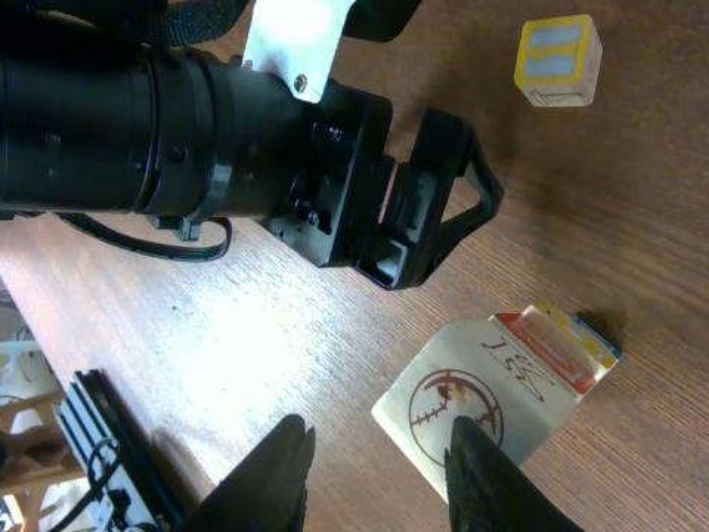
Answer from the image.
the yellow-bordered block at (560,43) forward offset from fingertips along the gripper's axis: 16.3 centimeters
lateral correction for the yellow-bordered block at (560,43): right
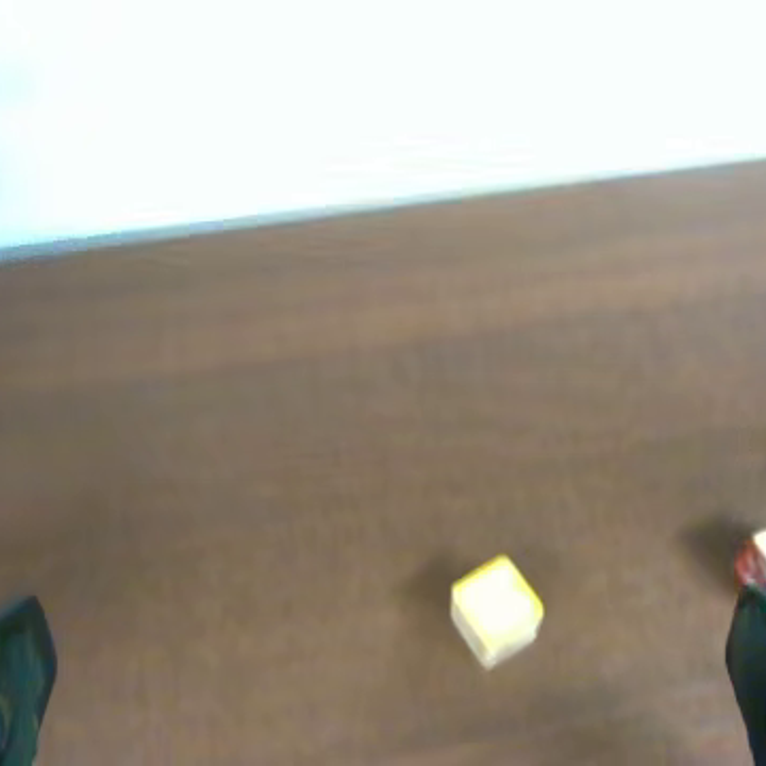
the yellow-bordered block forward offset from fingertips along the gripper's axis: 15.6 centimeters
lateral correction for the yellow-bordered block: right
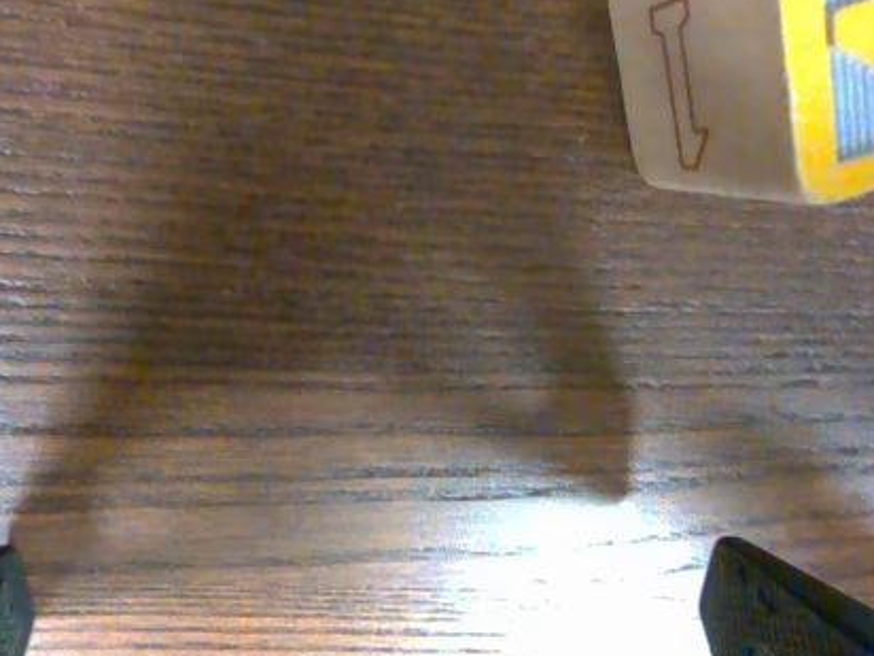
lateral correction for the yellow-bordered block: right
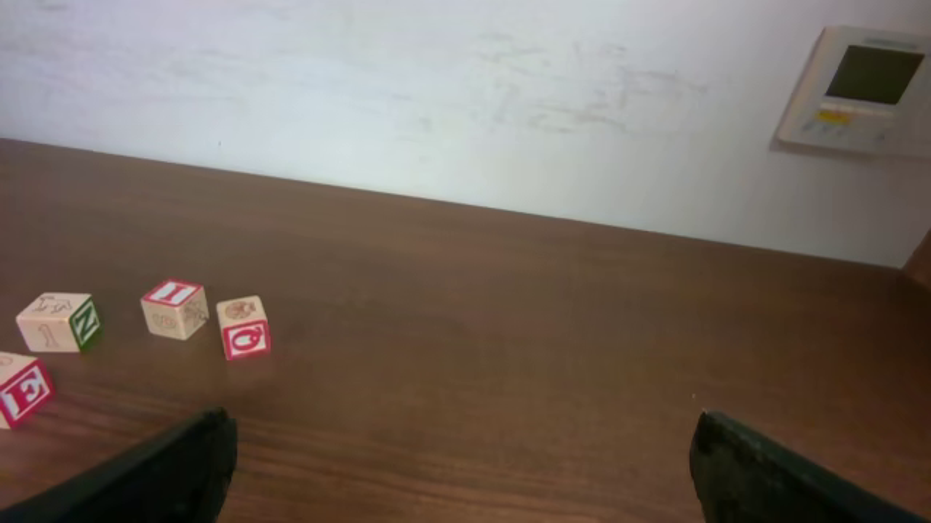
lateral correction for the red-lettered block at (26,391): left
